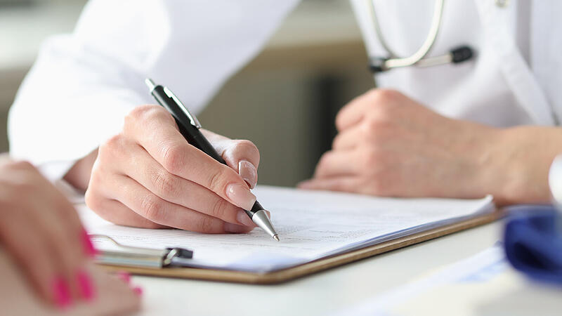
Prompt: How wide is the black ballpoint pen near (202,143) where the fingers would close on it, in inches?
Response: ~0.4 in

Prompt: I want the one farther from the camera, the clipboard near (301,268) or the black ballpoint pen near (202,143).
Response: the black ballpoint pen

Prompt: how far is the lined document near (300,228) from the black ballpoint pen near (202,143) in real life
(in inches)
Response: ~3.5 in

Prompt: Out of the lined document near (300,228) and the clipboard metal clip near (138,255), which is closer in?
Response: the clipboard metal clip

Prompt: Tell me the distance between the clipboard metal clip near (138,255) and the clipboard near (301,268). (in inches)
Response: ~3.7 in

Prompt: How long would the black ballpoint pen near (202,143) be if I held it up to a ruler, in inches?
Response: ~5.7 in

